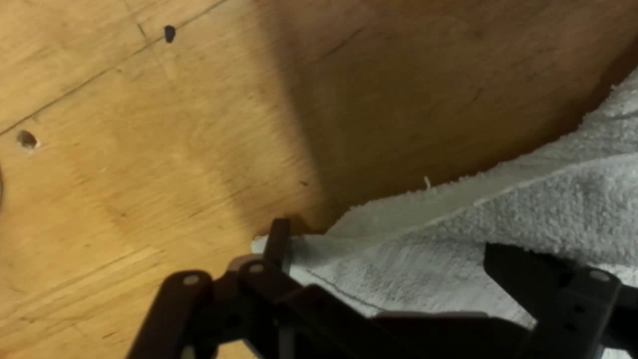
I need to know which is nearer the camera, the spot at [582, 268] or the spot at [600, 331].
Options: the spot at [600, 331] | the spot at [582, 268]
the spot at [600, 331]
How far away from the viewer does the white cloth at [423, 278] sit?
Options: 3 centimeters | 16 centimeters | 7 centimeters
16 centimeters
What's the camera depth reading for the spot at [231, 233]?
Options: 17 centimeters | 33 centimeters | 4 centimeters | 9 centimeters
17 centimeters
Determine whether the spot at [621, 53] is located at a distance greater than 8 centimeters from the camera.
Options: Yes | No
Yes
